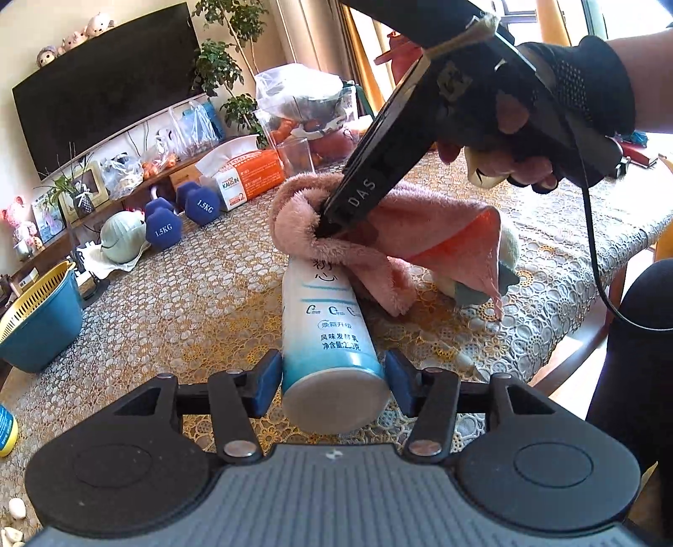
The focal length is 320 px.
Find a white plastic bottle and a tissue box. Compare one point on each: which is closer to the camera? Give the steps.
White plastic bottle: pixel (335, 388), depth ≈ 12.0 cm
Tissue box: pixel (239, 171), depth ≈ 50.4 cm
Comparison: 12.0 < 50.4
Closer to the camera: white plastic bottle
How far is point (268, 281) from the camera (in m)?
0.31
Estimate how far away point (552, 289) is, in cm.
20.2
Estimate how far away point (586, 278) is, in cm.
20.3
